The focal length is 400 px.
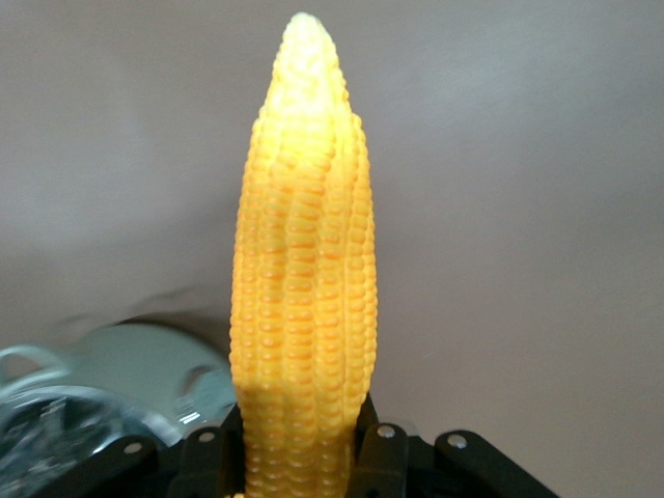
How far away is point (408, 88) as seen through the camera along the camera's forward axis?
1.214 feet

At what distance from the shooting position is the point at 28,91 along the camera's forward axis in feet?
1.298

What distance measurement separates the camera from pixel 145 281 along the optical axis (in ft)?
1.440

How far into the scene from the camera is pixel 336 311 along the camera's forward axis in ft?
0.395

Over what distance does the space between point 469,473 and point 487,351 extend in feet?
1.198

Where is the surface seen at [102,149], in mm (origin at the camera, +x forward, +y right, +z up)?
(405, -237, 103)

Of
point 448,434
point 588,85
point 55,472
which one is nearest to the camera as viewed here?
point 448,434

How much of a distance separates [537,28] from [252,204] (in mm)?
356

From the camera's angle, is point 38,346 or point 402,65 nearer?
point 402,65

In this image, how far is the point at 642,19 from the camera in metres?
0.342

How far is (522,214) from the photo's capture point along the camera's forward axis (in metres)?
0.392

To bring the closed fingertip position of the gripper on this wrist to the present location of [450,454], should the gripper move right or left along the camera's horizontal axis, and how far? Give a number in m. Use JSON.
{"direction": "right", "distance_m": 0.041}

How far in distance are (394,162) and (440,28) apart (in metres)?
0.123

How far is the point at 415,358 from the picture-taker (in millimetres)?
440

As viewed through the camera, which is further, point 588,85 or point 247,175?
point 588,85

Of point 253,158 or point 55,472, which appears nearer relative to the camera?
point 253,158

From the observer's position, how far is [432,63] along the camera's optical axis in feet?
1.191

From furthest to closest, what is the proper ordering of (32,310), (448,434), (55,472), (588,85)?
(32,310) > (55,472) > (588,85) > (448,434)

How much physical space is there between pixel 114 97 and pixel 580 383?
569mm

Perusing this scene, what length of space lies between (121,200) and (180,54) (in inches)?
6.27

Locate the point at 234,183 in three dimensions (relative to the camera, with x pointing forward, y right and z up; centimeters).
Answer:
(40.5, -10.0, 6.8)

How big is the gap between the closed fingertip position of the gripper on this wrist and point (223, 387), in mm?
255

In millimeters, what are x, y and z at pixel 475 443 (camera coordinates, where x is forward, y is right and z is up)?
(107, 38, -52)

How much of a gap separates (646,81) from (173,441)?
0.510 meters

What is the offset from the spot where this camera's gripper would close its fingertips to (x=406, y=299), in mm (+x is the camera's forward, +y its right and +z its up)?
(260, 86, 8)

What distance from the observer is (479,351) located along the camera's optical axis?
0.432 metres

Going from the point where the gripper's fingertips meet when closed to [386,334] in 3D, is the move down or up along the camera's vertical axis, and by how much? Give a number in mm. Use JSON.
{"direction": "down", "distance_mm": 31}
